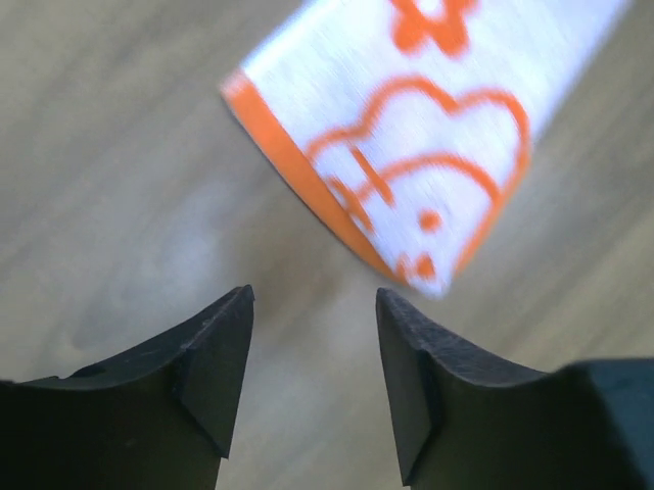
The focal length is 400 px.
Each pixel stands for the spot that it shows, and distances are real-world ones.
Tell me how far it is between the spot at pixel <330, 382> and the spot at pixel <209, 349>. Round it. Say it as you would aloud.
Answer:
Thirteen centimetres
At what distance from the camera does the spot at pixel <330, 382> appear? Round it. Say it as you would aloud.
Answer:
Twenty-two centimetres
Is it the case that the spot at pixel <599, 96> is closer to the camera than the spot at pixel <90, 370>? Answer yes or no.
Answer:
No
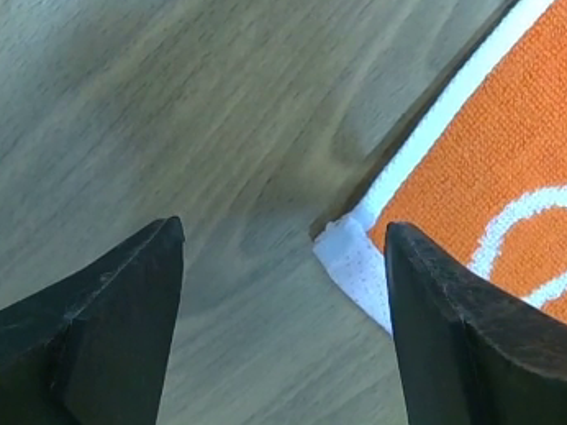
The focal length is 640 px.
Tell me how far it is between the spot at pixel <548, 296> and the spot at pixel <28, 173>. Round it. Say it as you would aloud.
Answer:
Fifteen centimetres
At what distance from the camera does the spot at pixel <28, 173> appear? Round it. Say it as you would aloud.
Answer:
Sixteen centimetres
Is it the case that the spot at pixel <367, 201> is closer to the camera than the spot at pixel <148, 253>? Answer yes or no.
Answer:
No
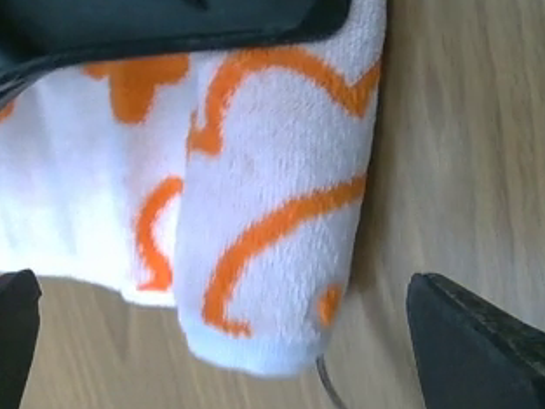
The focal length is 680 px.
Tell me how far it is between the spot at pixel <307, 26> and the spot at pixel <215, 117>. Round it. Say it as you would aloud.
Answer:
Four centimetres
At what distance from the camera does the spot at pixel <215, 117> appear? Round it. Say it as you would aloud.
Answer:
Nineteen centimetres
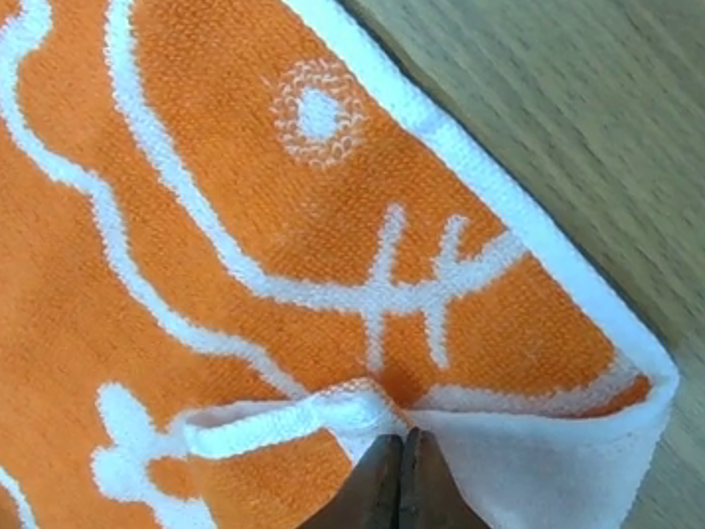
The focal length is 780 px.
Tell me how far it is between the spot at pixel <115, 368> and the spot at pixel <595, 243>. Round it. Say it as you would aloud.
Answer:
Twelve centimetres
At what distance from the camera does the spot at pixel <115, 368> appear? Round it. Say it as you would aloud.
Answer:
Nineteen centimetres
